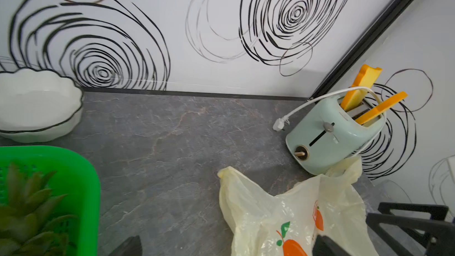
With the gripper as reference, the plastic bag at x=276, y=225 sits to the right.
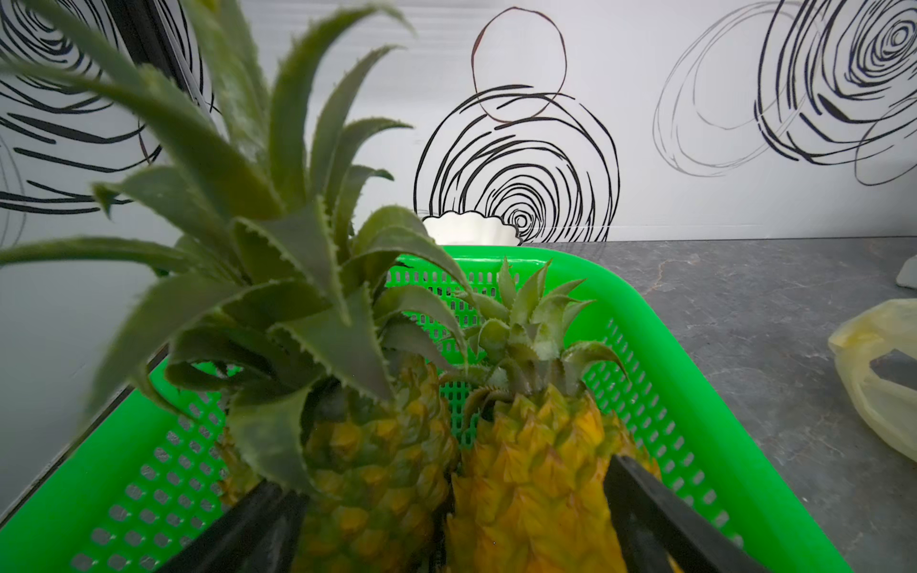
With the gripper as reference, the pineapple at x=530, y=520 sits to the right.
